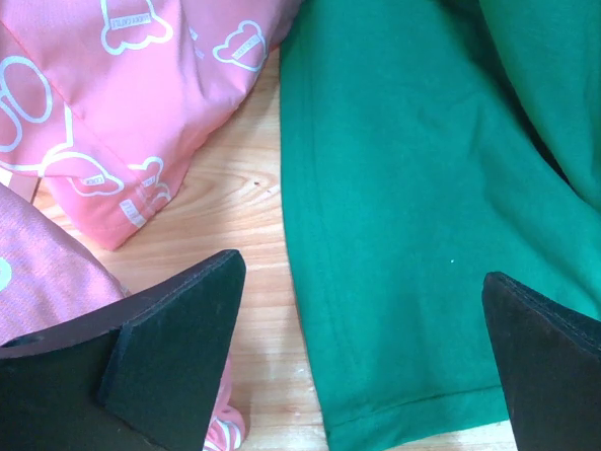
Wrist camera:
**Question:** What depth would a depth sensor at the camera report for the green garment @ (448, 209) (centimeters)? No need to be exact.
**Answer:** 22

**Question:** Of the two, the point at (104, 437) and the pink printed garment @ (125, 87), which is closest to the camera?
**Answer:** point at (104, 437)

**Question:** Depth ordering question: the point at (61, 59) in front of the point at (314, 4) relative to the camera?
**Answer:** Yes.

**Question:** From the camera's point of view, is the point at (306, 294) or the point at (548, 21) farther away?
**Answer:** point at (306, 294)

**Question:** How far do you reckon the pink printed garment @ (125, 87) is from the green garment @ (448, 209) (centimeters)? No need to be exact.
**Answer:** 16

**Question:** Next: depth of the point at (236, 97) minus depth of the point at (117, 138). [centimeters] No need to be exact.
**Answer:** 4

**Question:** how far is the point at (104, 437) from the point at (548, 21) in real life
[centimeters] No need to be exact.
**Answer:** 20

